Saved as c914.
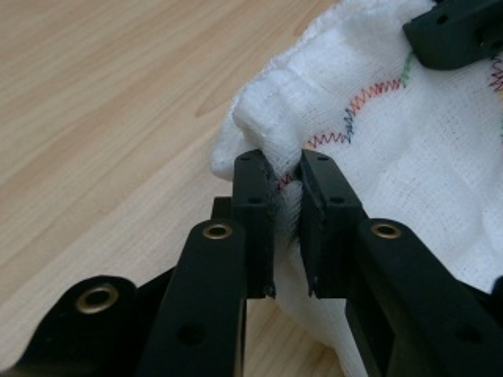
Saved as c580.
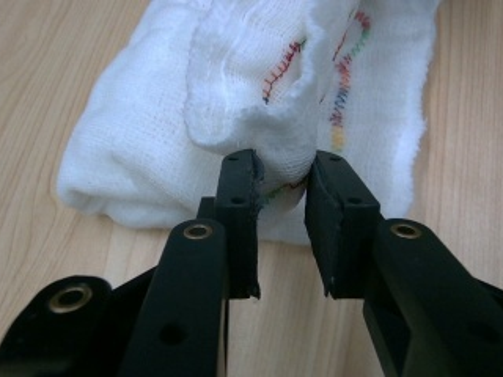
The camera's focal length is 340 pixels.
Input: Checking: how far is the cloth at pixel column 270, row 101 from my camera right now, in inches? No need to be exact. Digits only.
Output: 4
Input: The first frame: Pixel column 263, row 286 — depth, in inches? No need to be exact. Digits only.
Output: 3
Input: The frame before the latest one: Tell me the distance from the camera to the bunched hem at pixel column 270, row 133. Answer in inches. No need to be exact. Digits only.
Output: 3
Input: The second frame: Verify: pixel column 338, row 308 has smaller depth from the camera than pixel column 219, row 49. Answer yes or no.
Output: no
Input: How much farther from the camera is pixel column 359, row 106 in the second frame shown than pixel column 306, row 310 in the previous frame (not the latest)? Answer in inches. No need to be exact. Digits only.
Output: 2
